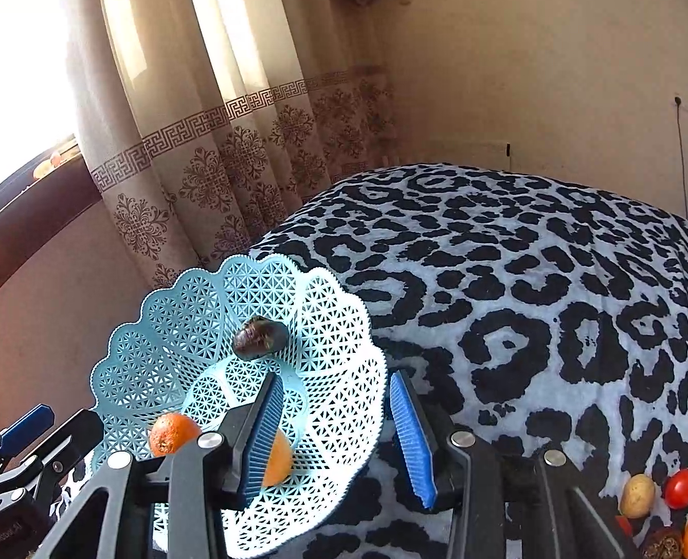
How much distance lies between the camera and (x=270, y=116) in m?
0.78

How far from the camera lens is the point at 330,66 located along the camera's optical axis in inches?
39.80

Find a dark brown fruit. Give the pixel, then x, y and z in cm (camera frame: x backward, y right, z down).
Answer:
(259, 337), at (-22.0, -6.1, 4.2)

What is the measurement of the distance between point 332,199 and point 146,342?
0.29 metres

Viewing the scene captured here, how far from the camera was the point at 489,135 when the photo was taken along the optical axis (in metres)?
1.32

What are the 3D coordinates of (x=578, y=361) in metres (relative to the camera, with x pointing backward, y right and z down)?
(-0.179, 0.172, 0.057)

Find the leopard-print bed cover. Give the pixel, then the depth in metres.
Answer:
(545, 294), 0.227 metres

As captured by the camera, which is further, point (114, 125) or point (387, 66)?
point (387, 66)

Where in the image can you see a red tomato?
(681, 486)

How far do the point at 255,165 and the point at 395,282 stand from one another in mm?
614

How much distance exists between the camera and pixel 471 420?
6.86 inches

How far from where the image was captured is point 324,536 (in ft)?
0.45

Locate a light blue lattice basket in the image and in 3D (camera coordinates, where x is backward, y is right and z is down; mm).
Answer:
(339, 330), at (-212, -3, 34)

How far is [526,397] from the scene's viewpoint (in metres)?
0.17

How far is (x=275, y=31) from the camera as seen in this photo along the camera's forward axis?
0.71m

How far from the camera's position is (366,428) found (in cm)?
15.3

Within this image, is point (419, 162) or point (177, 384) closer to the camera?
point (177, 384)

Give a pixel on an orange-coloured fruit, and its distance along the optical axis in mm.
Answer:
(277, 461), 157 mm

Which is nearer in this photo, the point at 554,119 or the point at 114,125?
the point at 114,125

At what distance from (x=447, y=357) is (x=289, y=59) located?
0.96 meters

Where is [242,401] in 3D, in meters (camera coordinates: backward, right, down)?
(-0.213, -0.075, 0.089)

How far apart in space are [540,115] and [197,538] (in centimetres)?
165.0
